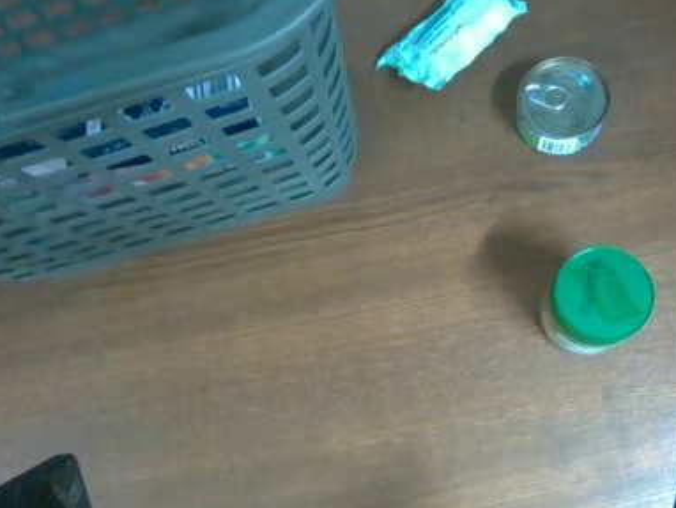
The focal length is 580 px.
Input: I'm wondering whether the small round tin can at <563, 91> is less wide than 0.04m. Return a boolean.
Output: False
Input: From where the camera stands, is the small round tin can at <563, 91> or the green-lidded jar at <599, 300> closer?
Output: The green-lidded jar sits closer.
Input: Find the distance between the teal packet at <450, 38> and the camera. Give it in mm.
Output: Depth: 501mm.
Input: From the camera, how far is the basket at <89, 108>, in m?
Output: Maybe 0.246m.
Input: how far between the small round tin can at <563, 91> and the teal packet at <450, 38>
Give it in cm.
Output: Around 10.9cm.
